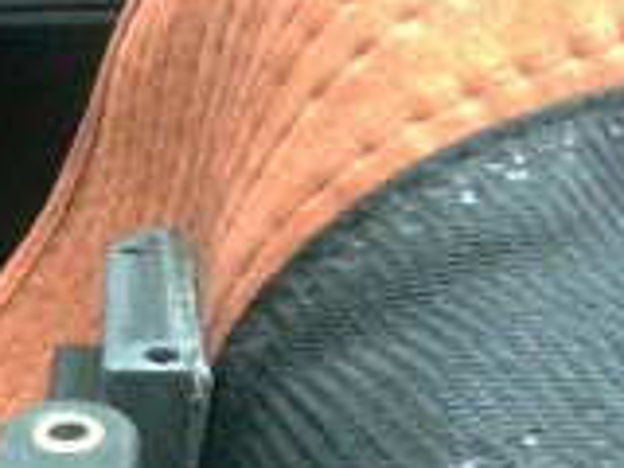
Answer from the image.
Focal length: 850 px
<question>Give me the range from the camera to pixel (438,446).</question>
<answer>roughly 6.9 centimeters</answer>
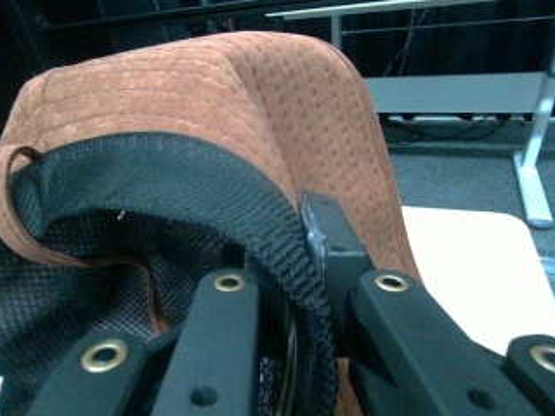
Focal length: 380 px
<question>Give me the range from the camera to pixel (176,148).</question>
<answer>roughly 10.0 centimeters</answer>
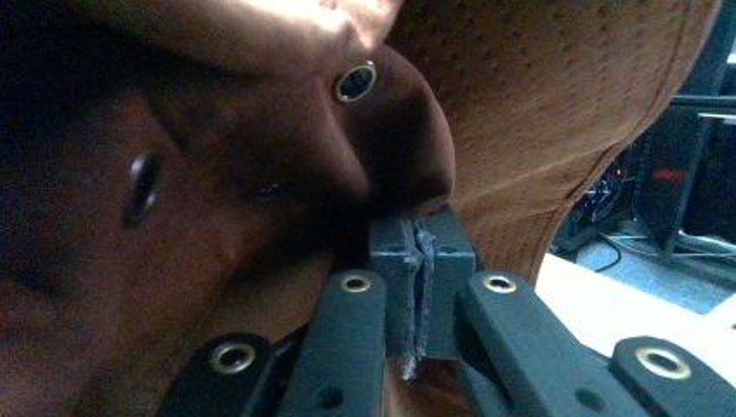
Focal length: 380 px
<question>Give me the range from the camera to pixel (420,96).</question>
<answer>roughly 8.7 centimeters</answer>
